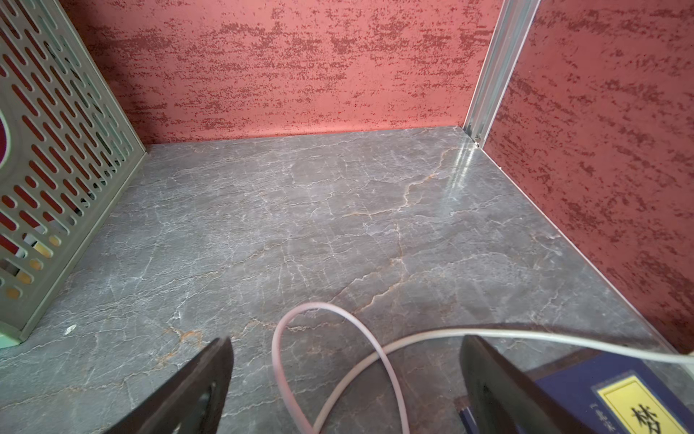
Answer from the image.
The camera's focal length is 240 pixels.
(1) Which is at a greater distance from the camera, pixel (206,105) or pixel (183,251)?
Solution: Pixel (206,105).
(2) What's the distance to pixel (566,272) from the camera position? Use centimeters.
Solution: About 22.5 centimeters.
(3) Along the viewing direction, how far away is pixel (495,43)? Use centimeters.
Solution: About 38.3 centimeters.
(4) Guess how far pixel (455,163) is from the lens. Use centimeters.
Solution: About 35.2 centimeters.
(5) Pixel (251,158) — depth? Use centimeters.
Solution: About 36.6 centimeters.
